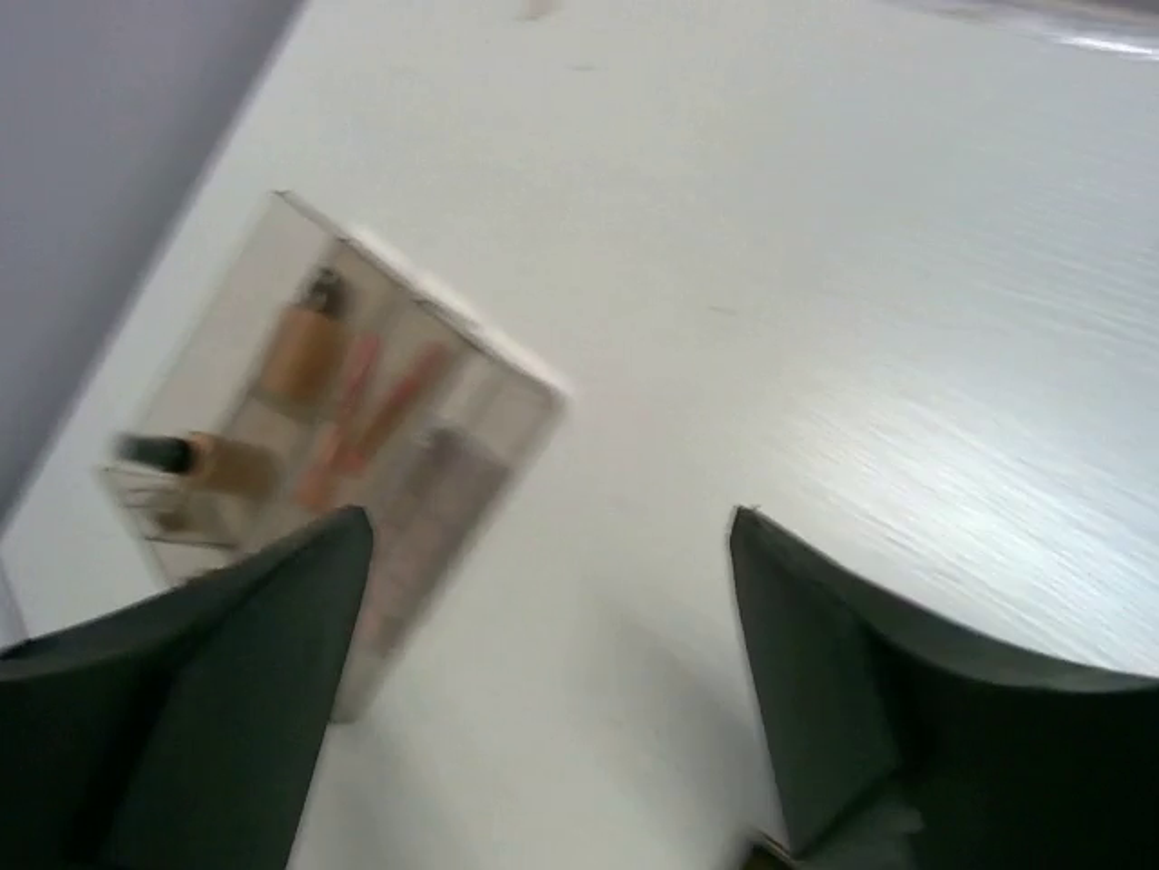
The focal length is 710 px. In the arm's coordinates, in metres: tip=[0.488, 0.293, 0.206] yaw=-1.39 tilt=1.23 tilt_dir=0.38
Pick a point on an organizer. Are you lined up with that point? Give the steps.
Organizer: at (457, 406)
Spot straight below the gripper: (774, 595)
Offset right in the picture ≈ -0.176 m
Offset up in the picture ≈ 0.114 m
Picture right, in the arm's axes = (cos(yaw), sin(yaw)) = (cos(-1.39), sin(-1.39)) = (0.180, -0.984)
Picture up, in the arm's axes = (-sin(yaw), cos(yaw)) = (0.984, 0.180)
Move = offset right × picture right + offset up × picture up = -0.176 × (0.180, -0.984) + 0.114 × (0.984, 0.180) = (0.080, 0.194) m
Target = tip + move = (0.488, 0.293) + (0.080, 0.194) = (0.568, 0.487) m
Distance to move = √(0.080² + 0.194²) = 0.210 m
Lined up (within 0.02 m)? 0.210 ≥ 0.02, so no
